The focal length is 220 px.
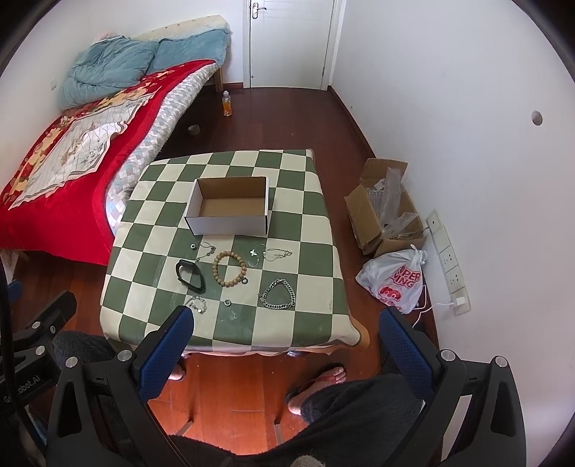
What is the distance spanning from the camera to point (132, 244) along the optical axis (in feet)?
1.559

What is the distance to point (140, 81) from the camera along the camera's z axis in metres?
1.188

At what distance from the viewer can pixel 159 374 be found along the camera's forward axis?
6.6 centimetres

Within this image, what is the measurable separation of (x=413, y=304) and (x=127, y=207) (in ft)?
3.667

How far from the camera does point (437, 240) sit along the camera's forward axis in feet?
2.594

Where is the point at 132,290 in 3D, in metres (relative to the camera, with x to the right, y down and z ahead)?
(-0.356, 0.107, 0.416)

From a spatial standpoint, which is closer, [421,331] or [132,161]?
[132,161]

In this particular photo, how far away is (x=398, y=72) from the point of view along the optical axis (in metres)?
0.849

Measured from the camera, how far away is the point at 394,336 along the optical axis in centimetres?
8.6

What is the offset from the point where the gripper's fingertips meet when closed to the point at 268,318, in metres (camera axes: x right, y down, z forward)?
(-0.036, 0.110, 0.289)

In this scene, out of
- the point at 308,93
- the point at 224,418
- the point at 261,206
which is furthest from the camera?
the point at 308,93

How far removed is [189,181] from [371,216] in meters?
0.721

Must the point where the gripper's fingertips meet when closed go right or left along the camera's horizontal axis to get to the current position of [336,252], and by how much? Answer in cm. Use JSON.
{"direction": "right", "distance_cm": 11.8}

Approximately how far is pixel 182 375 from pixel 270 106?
209.4 centimetres

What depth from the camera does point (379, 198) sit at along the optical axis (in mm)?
1044

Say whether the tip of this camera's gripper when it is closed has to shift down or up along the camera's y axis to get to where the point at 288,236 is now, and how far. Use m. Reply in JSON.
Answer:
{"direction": "up", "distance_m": 0.053}

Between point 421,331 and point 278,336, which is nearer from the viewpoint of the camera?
point 278,336

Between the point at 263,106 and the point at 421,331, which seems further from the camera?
the point at 263,106

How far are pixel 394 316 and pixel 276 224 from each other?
1.492 ft

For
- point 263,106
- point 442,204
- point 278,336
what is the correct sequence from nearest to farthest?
point 278,336, point 442,204, point 263,106

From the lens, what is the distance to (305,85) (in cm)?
203.8

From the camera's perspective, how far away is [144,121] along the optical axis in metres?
0.731

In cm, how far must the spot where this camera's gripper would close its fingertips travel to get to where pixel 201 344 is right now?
34.4

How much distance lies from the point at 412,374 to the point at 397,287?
0.818 metres

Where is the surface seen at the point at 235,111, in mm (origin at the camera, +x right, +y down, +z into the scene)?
(-448, -1178, 1683)

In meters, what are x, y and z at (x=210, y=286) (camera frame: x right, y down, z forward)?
(-0.159, 0.090, 0.443)

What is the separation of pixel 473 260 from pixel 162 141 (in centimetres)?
131.9
